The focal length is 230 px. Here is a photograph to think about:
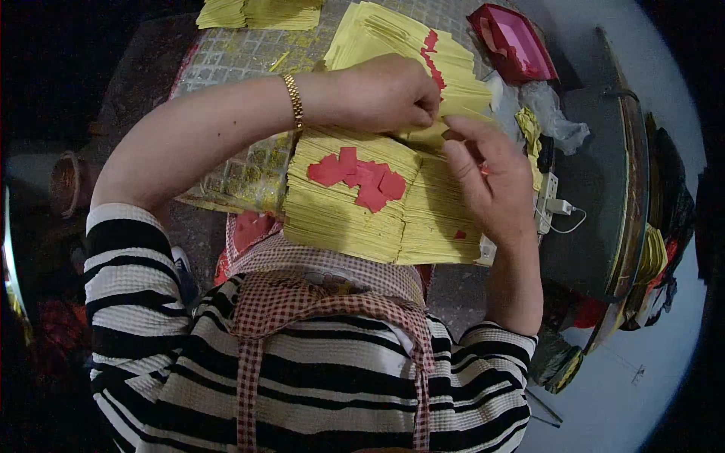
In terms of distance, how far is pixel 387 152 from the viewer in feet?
0.673

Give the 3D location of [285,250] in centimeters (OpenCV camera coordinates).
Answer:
(-9.2, 3.2, 28.8)

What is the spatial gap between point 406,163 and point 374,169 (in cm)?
3.5

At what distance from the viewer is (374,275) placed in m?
0.281

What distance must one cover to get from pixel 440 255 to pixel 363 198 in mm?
108

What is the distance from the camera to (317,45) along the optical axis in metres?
0.282

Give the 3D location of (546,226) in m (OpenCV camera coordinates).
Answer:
(0.435, 0.002, 0.405)

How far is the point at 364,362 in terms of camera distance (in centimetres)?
14.8

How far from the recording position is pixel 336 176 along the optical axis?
196 mm

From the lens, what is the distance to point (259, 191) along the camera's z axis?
300 mm

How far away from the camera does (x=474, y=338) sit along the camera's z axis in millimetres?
245

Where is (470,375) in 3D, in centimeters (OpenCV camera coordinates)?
(12.0, 16.0, 18.9)

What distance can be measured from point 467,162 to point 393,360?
17.4 cm

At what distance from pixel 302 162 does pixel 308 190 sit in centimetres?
2.5

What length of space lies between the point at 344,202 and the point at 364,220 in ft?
0.082

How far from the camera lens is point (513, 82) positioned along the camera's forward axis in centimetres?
36.3

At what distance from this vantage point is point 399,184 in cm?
21.1
